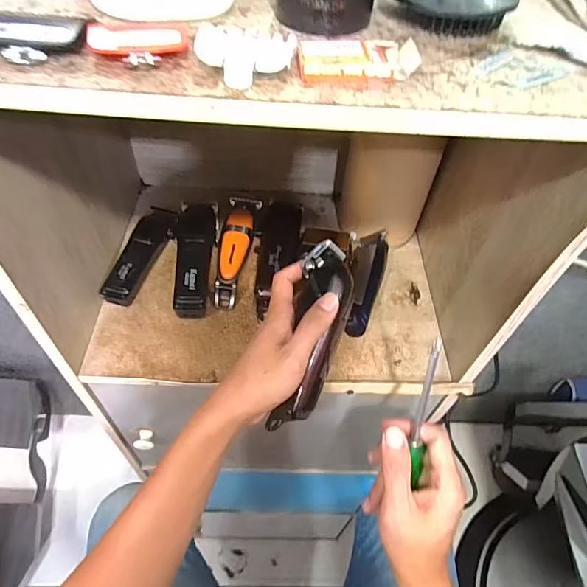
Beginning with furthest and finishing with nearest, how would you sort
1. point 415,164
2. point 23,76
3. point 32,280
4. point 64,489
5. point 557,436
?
point 557,436, point 64,489, point 415,164, point 32,280, point 23,76

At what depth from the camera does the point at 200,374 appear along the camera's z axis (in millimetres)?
444

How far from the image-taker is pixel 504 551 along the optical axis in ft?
3.605

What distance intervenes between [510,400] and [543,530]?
1.014ft

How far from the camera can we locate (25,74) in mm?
210

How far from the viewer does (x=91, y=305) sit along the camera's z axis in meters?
0.453

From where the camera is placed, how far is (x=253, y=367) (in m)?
0.373

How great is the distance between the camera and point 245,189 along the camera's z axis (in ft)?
1.945

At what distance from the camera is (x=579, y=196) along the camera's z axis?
27.6 centimetres

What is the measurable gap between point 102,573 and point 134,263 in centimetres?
28.9

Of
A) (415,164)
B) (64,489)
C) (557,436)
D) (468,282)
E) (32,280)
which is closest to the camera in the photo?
(32,280)

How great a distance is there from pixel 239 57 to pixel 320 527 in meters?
1.127

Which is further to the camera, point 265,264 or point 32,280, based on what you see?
point 265,264

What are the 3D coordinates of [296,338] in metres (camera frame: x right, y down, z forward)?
(0.003, 0.038, 0.373)

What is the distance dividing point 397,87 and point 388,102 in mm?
17

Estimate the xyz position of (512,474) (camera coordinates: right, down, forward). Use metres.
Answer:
(0.579, 0.479, 1.164)

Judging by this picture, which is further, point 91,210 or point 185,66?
point 91,210

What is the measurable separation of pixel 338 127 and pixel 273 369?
0.694 feet

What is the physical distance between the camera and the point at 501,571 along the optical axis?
1079 millimetres

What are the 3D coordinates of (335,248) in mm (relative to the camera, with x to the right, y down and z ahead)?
(40, -42, 418)

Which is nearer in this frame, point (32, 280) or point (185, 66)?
point (185, 66)

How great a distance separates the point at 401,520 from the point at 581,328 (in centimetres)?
76.7

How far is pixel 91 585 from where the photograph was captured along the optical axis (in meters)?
0.332
